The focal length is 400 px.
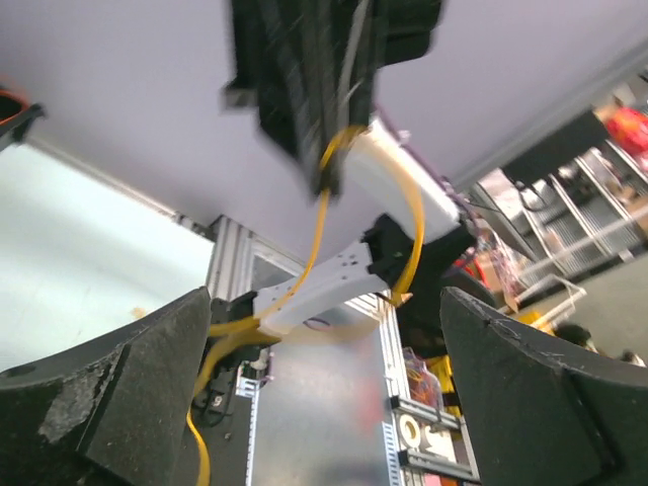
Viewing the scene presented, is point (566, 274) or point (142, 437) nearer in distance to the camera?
point (142, 437)

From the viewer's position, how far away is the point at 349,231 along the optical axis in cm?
90.5

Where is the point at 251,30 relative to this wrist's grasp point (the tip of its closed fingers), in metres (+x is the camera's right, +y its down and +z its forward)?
(-0.032, -0.115, 0.028)

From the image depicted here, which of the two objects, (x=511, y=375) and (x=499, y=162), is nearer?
(x=511, y=375)

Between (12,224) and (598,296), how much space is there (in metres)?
4.366

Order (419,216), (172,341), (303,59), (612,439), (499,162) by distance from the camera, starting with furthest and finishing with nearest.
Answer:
(499,162), (419,216), (303,59), (172,341), (612,439)

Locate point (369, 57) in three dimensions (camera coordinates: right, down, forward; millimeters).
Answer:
(21, -94, 196)

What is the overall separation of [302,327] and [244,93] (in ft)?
2.303

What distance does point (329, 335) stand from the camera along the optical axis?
0.907 metres

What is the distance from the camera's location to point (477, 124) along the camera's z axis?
735 mm

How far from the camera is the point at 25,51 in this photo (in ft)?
1.951

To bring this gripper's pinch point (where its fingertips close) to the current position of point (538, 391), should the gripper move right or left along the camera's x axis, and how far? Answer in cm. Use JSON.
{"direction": "right", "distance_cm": 4.5}

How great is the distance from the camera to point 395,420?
912 mm

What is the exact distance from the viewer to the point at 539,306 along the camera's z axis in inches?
154.19

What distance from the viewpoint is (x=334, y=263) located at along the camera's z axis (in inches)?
21.16

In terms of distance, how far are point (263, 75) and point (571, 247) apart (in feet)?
14.002

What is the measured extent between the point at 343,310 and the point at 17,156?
71.9 cm

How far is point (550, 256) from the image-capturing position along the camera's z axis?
384.5cm

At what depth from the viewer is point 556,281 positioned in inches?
150.51

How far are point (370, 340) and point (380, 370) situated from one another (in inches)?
3.04

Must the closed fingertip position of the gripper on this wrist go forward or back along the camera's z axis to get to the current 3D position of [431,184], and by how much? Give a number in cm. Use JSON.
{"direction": "forward", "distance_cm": 25.9}

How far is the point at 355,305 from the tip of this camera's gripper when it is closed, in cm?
91.4

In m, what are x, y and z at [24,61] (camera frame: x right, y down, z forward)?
(-0.467, -0.285, 0.605)

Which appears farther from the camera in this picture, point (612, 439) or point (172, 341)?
point (172, 341)

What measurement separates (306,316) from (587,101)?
613 millimetres

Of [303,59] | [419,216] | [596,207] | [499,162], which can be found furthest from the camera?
[596,207]

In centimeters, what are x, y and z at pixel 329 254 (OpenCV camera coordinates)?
(0.5, 2.1, 95.8)
